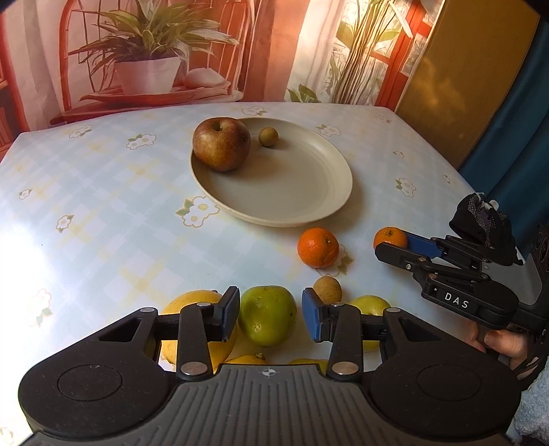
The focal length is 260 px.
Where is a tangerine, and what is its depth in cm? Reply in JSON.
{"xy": [317, 245], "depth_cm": 22.8}
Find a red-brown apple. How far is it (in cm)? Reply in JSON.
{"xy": [222, 143], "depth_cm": 25.5}
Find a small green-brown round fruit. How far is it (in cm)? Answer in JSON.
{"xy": [267, 135], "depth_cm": 33.1}
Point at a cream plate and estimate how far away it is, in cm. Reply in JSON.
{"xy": [298, 182], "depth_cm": 31.3}
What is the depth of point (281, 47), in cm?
46.4
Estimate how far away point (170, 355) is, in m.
0.131
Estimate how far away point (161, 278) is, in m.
0.213
